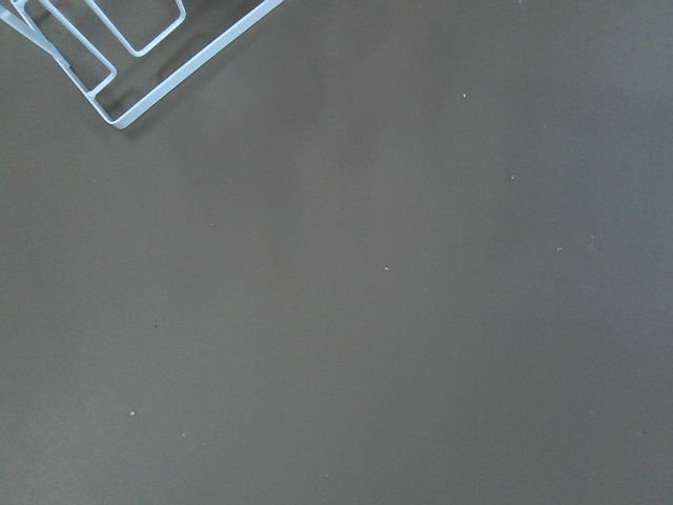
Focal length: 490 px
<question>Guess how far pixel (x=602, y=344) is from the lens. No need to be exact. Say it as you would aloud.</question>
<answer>three hundred forty-five millimetres</answer>
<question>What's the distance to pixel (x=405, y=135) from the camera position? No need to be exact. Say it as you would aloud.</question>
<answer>three hundred forty millimetres</answer>
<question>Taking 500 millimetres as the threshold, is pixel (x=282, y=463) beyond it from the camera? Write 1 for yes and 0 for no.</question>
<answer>0</answer>
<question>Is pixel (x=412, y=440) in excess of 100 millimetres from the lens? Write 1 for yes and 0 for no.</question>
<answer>1</answer>
